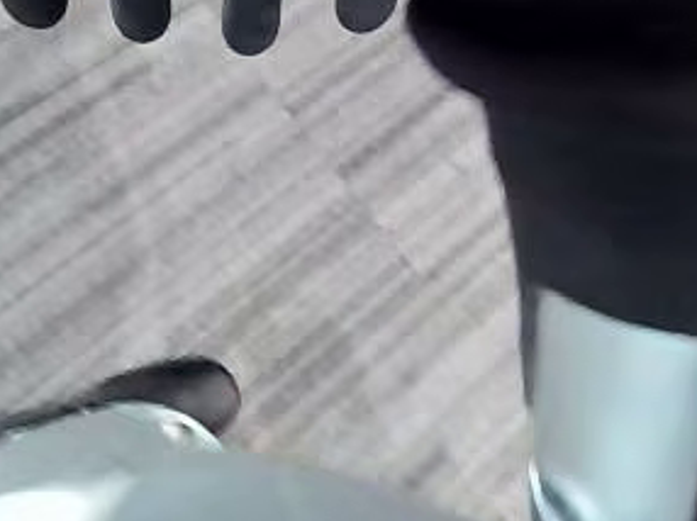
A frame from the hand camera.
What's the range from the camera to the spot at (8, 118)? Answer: 47.4 cm.
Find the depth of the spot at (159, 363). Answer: 49.4 cm.
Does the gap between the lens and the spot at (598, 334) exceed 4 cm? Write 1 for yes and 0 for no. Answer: 1
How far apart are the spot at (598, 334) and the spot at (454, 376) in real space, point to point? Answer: 48.8 cm.
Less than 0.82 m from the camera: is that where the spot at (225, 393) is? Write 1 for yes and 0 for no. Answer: 1
